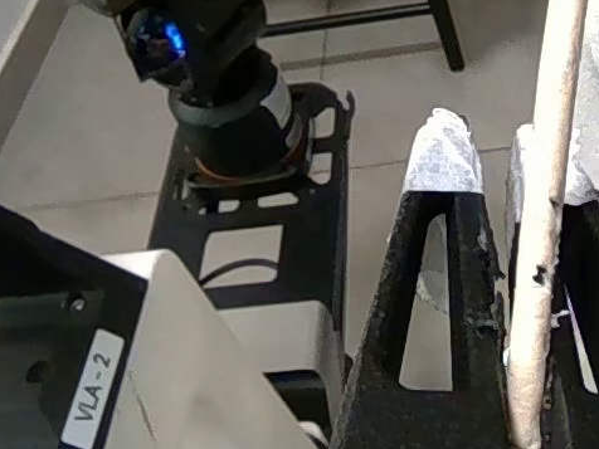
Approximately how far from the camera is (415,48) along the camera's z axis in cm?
144.6

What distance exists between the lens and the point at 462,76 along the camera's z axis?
1.36 metres

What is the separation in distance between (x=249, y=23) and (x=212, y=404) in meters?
0.30

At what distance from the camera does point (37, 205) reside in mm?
1471

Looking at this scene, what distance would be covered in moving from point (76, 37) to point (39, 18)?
8.1 centimetres

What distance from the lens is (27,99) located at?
1672 millimetres

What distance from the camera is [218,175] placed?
2.130 ft

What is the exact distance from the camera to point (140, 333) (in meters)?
0.30

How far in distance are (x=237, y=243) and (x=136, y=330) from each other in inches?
12.70

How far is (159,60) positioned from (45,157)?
1.05 metres

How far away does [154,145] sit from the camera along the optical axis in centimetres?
149.0

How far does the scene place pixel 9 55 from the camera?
64.62 inches

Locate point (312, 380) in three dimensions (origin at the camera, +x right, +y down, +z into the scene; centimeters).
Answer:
(1.0, 9.7, 52.3)

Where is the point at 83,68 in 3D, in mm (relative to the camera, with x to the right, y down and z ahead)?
(-422, -315, 1690)

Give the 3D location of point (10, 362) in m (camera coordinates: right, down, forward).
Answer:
(-0.093, 0.045, 0.287)

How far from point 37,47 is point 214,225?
48.03 inches

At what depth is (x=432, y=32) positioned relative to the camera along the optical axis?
1461 mm
